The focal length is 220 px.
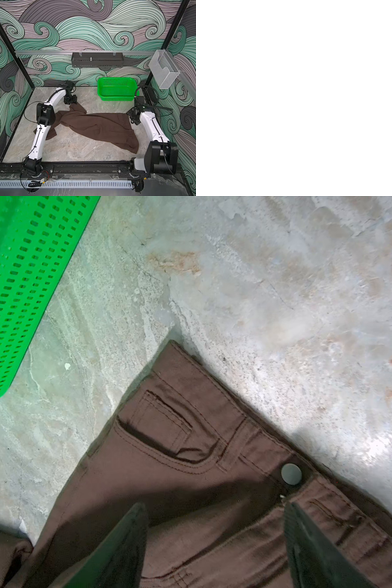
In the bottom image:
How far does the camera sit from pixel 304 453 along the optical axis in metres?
0.19

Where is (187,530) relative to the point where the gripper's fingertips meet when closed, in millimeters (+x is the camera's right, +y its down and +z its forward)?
(-14, 70, 109)

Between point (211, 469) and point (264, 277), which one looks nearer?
point (264, 277)

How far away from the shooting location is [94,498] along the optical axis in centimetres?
27.6

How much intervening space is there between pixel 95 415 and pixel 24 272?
0.15 m

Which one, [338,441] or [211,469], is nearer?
[338,441]

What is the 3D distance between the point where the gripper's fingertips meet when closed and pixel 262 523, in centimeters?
11.1

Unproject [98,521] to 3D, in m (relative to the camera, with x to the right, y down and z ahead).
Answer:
(-0.116, 0.147, 0.280)

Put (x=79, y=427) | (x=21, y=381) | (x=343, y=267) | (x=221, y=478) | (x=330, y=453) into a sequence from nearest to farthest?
(x=343, y=267) < (x=330, y=453) < (x=221, y=478) < (x=79, y=427) < (x=21, y=381)

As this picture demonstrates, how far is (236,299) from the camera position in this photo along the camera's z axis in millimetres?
195

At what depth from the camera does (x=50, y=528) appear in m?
0.32

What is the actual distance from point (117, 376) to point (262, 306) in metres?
0.17

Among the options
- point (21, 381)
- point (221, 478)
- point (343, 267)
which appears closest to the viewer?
point (343, 267)

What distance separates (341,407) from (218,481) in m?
0.13

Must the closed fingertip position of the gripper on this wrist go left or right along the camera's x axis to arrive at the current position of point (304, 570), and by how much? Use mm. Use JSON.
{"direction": "right", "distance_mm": 28}

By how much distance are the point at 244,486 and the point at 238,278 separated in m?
0.18

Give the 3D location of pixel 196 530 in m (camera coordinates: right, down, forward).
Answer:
(0.002, 0.117, 0.201)

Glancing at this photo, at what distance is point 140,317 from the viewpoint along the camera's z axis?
0.760 ft

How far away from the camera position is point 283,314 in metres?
0.18

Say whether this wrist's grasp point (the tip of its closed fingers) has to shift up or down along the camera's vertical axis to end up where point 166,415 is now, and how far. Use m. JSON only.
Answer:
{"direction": "up", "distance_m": 0.027}

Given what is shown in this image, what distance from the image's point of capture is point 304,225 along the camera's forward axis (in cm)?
16.8

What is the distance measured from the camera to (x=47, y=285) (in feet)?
0.79

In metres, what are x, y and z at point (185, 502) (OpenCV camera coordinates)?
(-0.009, 0.108, 0.233)

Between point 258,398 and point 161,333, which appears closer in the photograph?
point 258,398

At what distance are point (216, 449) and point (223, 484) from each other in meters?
0.03

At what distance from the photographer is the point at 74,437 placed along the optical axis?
288 mm

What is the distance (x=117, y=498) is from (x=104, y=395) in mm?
114
